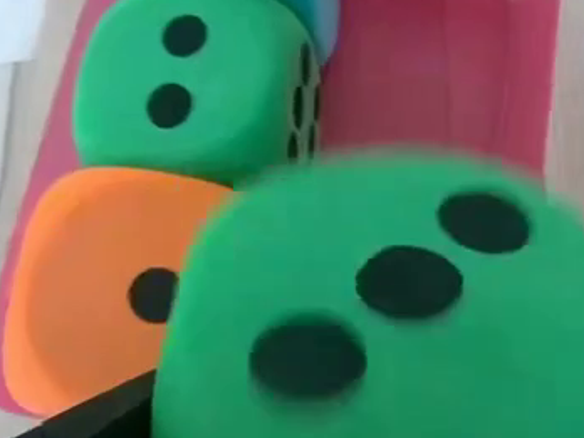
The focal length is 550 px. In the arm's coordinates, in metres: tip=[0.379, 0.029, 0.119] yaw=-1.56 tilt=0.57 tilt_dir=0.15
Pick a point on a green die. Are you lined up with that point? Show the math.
Green die: pixel (410, 420)
Going straight down, the gripper lands at: (395, 378)
Error right in the image ≈ 0.002 m
Error up in the image ≈ -0.007 m
Image right, in the arm's axes = (cos(yaw), sin(yaw)) = (cos(-1.56), sin(-1.56)) = (0.011, -1.000)
Image up, in the arm's axes = (-sin(yaw), cos(yaw)) = (1.000, 0.011)
Move = error right × image right + error up × image up = 0.002 × (0.011, -1.000) + (-0.007) × (1.000, 0.011) = (-0.007, -0.002) m
Goal = tip + move = (0.379, 0.029) + (-0.007, -0.002) = (0.372, 0.027) m
Distance to move = √((-0.007)² + (-0.002)²) = 0.007 m
Lined up (within 0.02 m)? 0.007 < 0.02, so yes
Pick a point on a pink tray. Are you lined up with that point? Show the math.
Pink tray: pixel (438, 71)
Going straight down, the gripper lands at: (395, 378)
Error right in the image ≈ 0.025 m
Error up in the image ≈ 0.157 m
Image right, in the arm's axes = (cos(yaw), sin(yaw)) = (cos(-1.56), sin(-1.56)) = (0.011, -1.000)
Image up, in the arm's axes = (-sin(yaw), cos(yaw)) = (1.000, 0.011)
Move = error right × image right + error up × image up = 0.025 × (0.011, -1.000) + 0.157 × (1.000, 0.011) = (0.157, -0.023) m
Goal = tip + move = (0.379, 0.029) + (0.157, -0.023) = (0.536, 0.006) m
Distance to move = √(0.157² + (-0.023)²) = 0.159 m
Lined up (within 0.02 m)? 0.159 ≥ 0.02, so no
